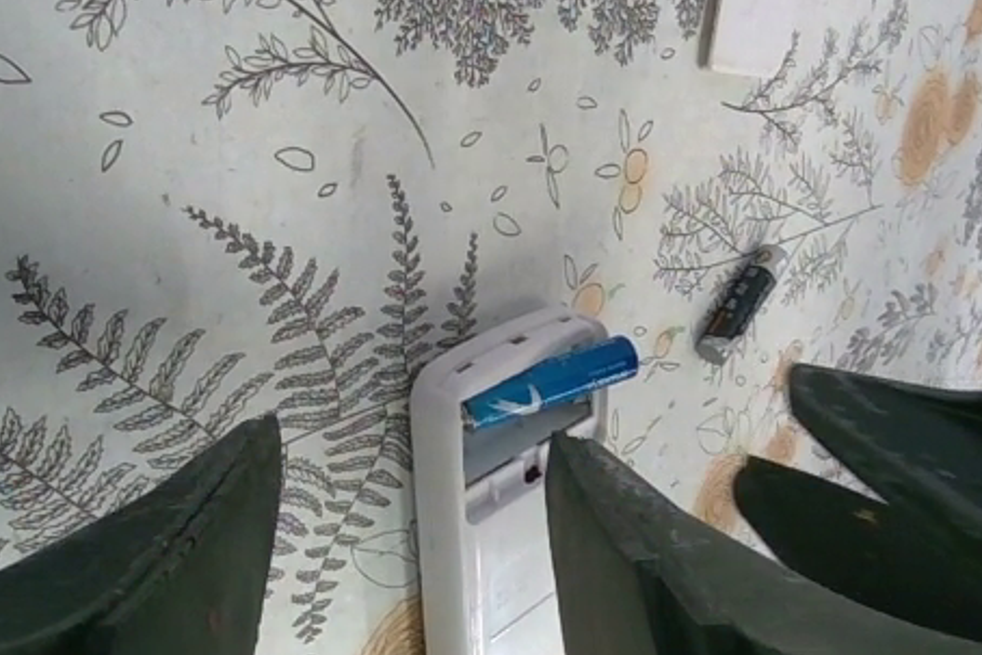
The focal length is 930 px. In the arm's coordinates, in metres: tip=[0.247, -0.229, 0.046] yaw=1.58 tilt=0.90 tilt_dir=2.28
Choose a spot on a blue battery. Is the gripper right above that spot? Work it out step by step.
Blue battery: at (565, 377)
Spot straight below the gripper: (280, 393)
Offset right in the picture: about 0.061 m
Offset up in the picture: about -0.008 m
Picture right, in the arm's axes = (cos(yaw), sin(yaw)) = (cos(1.58), sin(1.58)) = (-0.009, 1.000)
Picture up, in the arm's axes = (-sin(yaw), cos(yaw)) = (-1.000, -0.009)
Move = offset right * picture right + offset up * picture up = 0.061 * (-0.009, 1.000) + (-0.008) * (-1.000, -0.009) = (0.007, 0.061) m
New position = tip + move = (0.247, -0.229) + (0.007, 0.061) = (0.254, -0.168) m
Length of the move = sqrt(0.007^2 + 0.061^2) = 0.061 m
Lined up (within 0.02 m)? 0.061 >= 0.02, so no
